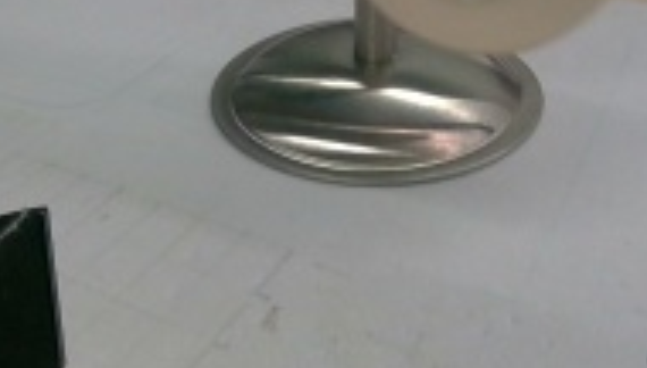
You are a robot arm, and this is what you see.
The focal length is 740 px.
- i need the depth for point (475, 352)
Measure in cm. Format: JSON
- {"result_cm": 21.3}
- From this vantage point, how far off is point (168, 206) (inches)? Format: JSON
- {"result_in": 10.8}
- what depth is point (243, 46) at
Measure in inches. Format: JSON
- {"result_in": 14.9}
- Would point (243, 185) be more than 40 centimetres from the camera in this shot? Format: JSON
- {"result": false}
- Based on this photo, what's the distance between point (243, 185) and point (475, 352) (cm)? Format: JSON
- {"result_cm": 11.2}
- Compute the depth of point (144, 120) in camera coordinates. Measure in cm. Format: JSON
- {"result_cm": 32.2}
